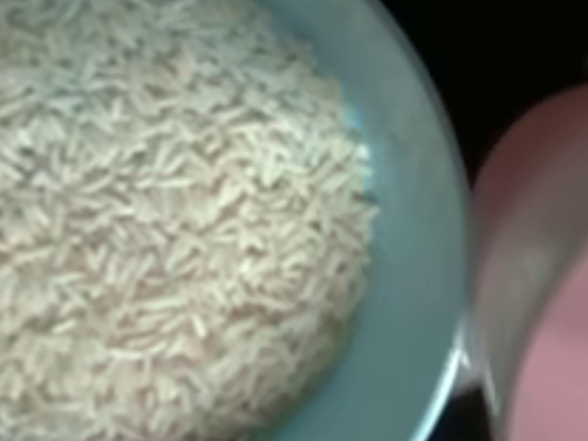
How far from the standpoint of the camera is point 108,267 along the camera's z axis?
0.551 feet

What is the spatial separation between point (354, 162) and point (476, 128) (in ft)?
0.085

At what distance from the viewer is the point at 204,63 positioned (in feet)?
0.535

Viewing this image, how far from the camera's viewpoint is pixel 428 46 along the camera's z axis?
16.9 centimetres

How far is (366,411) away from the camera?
15.4 centimetres

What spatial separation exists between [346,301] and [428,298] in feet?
0.087

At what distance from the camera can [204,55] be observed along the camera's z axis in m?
0.163

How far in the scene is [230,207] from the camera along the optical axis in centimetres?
16.7

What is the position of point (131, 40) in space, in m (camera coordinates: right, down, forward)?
(-0.027, -0.030, 0.163)

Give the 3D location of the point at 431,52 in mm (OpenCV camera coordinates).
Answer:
(26, -31, 170)

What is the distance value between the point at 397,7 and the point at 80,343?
3.25 inches

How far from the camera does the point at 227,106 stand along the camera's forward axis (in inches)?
6.46

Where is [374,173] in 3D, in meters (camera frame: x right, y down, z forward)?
(0.015, -0.008, 0.165)

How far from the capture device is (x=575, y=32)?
6.61 inches

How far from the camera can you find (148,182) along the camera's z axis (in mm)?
165
